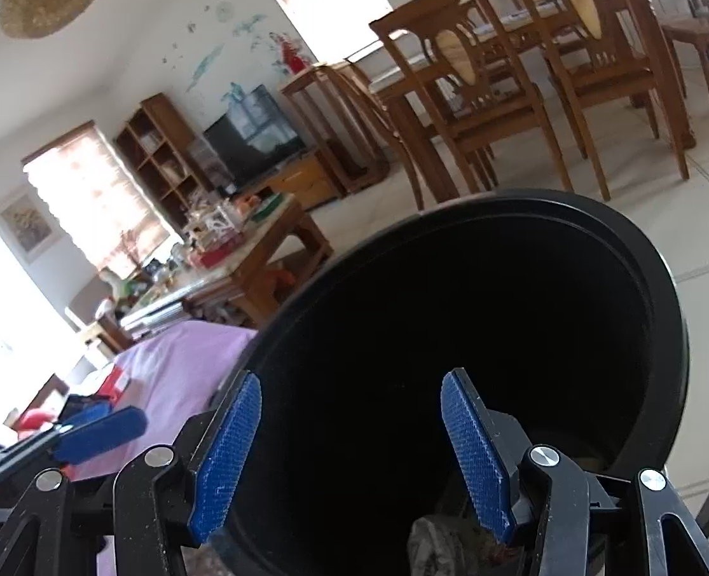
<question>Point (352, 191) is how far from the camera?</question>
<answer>335 cm</answer>
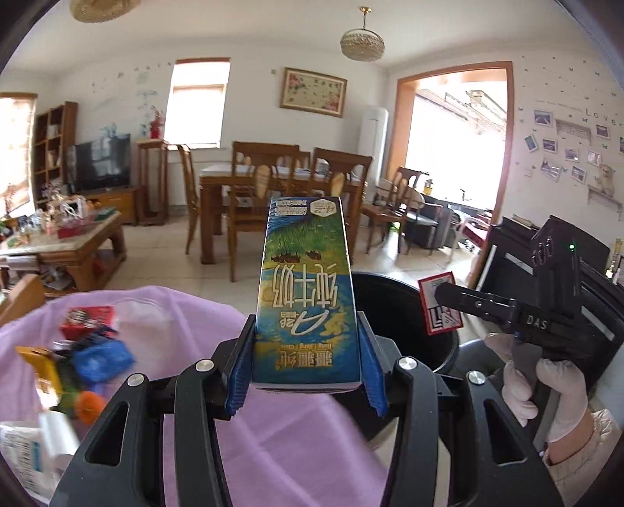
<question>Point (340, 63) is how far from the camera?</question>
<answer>281 cm</answer>
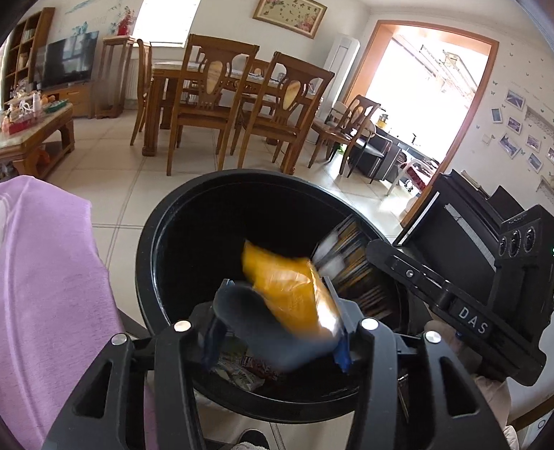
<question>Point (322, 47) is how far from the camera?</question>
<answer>260 cm</answer>
